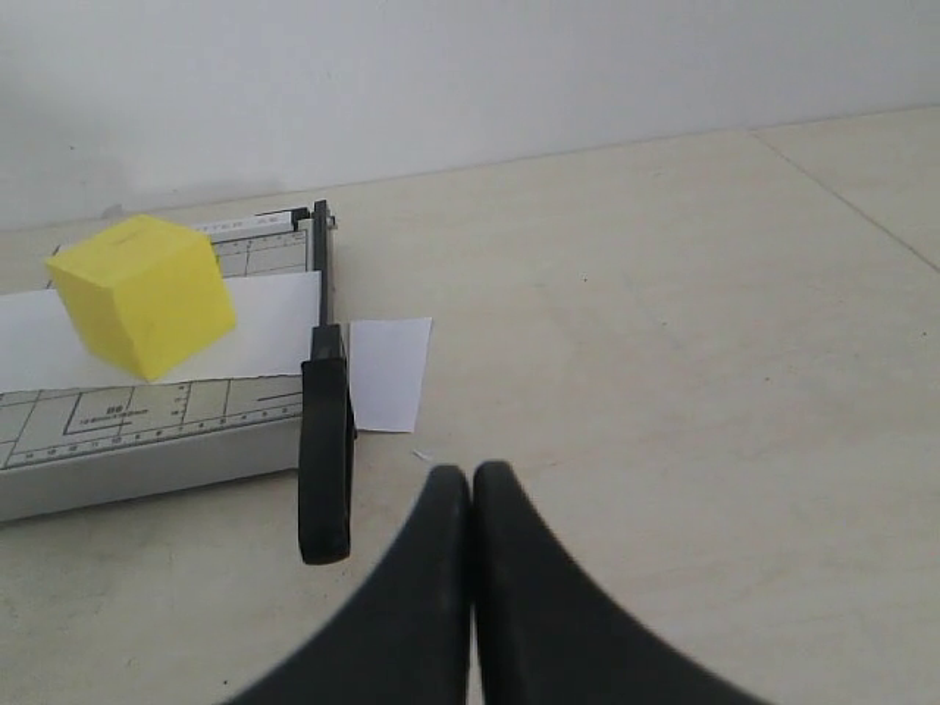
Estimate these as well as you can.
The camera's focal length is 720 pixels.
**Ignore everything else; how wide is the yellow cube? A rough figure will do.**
9cm

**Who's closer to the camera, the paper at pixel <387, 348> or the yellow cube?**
The yellow cube

